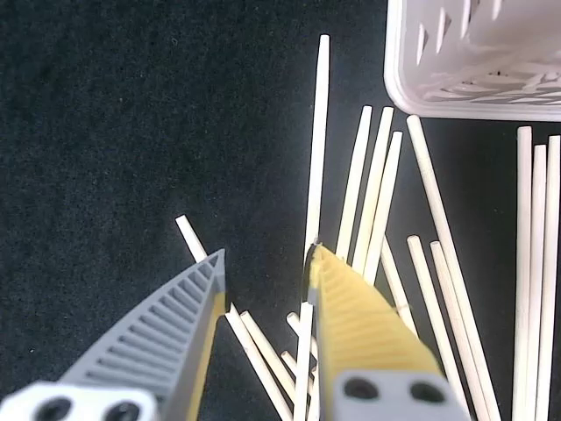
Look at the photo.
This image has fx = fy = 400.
Q: Between the point at x=477, y=81 and the chopsticks at pixel x=317, y=141, which is further from where the shot was taken?
A: the chopsticks at pixel x=317, y=141
Q: What's the 3D distance the chopsticks at pixel x=317, y=141 to the point at x=270, y=55?
A: about 4.4 centimeters
Q: What distance is there between the point at x=489, y=149 and the point at x=19, y=29?
A: about 22.1 centimeters
Q: What distance separates the point at x=419, y=139 from the camera?
A: about 18.4 centimeters
Q: Need depth of the point at x=19, y=29 from the camera.
A: about 17.8 centimeters
Q: Tell me if the point at x=270, y=55 is beyond 8 centimeters from the camera.
A: yep
Q: So how far away from us is the point at x=489, y=149 in this picture?
A: about 18.7 centimeters
